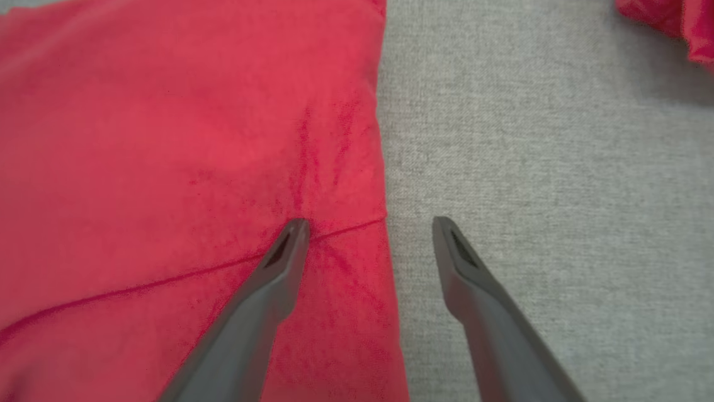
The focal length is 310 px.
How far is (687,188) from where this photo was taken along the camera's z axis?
117mm

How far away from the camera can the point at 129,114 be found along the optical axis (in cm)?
11.0

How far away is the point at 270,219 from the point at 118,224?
5.2 centimetres

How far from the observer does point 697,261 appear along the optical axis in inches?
4.41

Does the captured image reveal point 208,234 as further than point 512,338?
Yes

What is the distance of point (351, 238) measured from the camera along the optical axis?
10.9cm

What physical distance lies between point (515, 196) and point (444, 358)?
0.064 m

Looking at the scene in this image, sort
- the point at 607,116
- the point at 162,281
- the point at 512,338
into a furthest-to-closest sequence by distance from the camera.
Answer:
1. the point at 607,116
2. the point at 162,281
3. the point at 512,338

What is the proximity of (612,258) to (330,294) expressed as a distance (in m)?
0.104

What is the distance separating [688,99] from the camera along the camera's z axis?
0.125 meters

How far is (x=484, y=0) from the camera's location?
135 millimetres

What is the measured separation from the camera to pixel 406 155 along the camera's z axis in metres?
0.119

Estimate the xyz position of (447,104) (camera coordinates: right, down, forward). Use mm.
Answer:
(36, -38, 124)

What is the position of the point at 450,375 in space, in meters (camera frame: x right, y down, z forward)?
(0.032, 0.060, 0.106)

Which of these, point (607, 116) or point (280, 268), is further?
point (607, 116)

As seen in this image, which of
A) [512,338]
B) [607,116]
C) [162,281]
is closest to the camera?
[512,338]

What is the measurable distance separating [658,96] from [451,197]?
10.1 cm

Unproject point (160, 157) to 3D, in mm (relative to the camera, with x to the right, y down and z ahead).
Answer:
(-69, -15, 107)

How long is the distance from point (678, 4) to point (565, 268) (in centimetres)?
11.0

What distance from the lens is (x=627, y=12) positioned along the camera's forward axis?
0.416 feet

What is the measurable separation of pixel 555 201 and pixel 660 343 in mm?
62

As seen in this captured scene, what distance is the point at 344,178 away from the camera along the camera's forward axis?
0.109m
